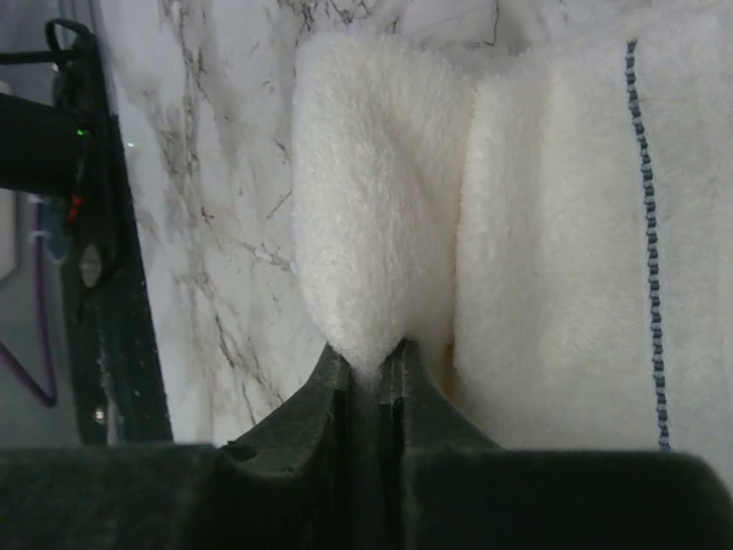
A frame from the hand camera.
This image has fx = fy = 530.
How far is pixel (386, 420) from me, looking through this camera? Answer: 90 millimetres
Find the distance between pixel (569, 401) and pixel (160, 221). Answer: 266 millimetres
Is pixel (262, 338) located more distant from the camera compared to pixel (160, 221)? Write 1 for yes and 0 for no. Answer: 0
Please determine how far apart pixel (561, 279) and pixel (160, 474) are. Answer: 119 millimetres
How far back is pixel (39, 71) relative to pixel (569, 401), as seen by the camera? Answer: 373 millimetres
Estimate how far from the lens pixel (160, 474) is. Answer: 33 millimetres
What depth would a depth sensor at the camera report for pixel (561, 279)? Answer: 133 millimetres
